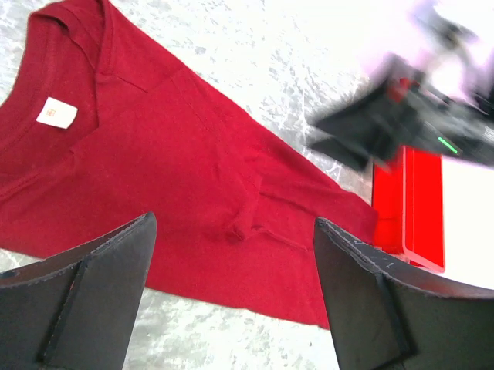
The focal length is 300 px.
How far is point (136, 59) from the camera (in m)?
0.336
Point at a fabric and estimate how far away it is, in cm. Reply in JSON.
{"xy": [157, 142], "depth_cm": 34.1}
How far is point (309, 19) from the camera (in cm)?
60.7
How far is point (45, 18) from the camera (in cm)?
28.1
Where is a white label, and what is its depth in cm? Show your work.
Pixel: (57, 113)
Endpoints: (52, 126), (62, 102)
Apparent span = √((62 - 52)² + (126 - 102)²) = 26 px
Actual span ≈ 2.5 cm
Distance = focal length · actual span / apparent span = 300 · 2.5 / 26 = 28.8 cm
